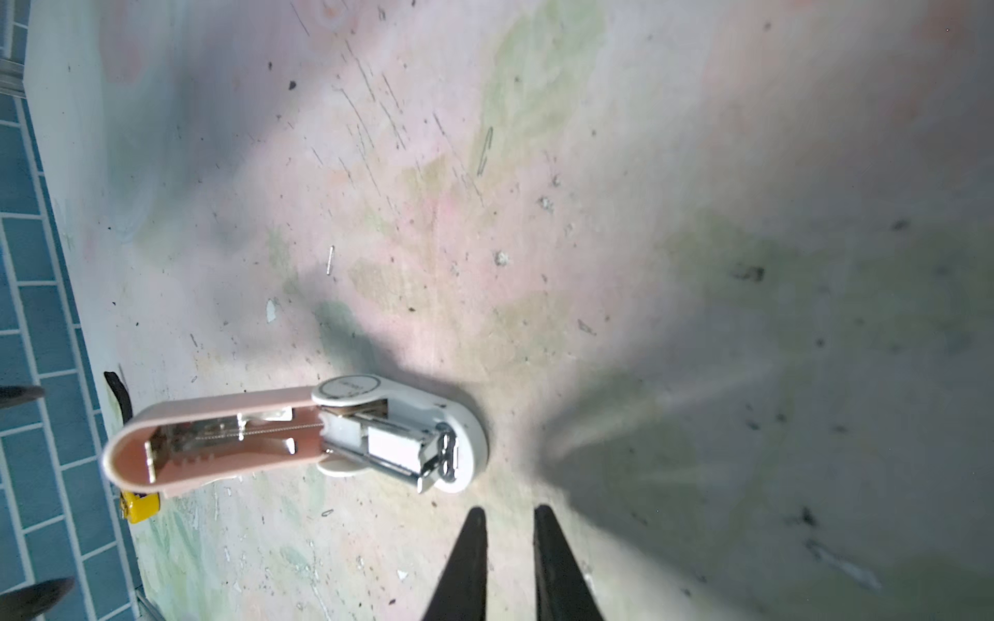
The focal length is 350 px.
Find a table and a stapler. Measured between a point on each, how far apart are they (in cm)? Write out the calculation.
Table: at (806, 322), depth ~ 6.8 cm
Stapler: at (301, 435), depth ~ 12.7 cm
Gap across the image ~ 13.8 cm
Depth gap = 12.7 - 6.8 = 5.9 cm
Straight-line distance = sqrt(gap across the image**2 + depth gap**2) = sqrt(13.8**2 + 5.9**2) = 15.0 cm
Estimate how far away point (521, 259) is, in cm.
10.0
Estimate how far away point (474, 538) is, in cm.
8.0
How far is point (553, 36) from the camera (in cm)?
8.7
